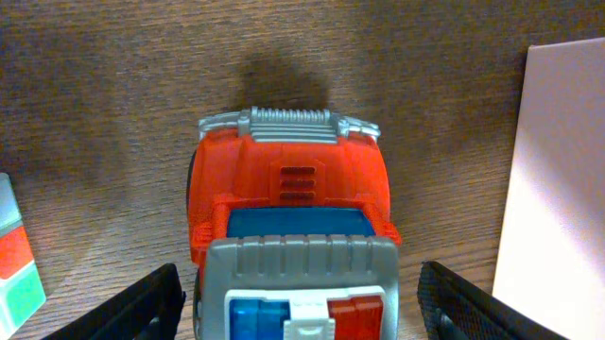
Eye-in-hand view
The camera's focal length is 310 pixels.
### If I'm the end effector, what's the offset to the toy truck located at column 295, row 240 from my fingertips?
0.0 inches left, 1.4 inches up and 0.9 inches back from the fingertips.

